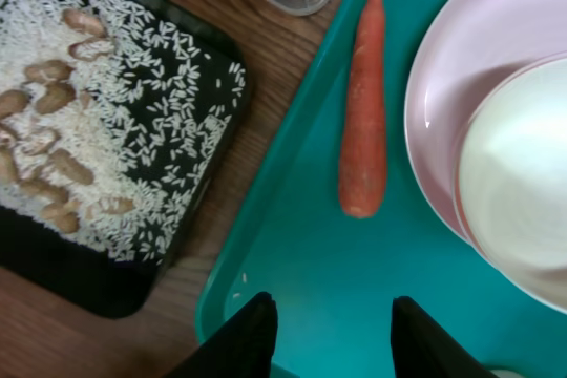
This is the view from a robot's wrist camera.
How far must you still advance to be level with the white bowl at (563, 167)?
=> 111mm.
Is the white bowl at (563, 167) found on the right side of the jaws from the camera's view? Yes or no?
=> Yes.
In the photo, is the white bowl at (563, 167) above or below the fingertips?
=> Above.
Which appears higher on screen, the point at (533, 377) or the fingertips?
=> The fingertips.
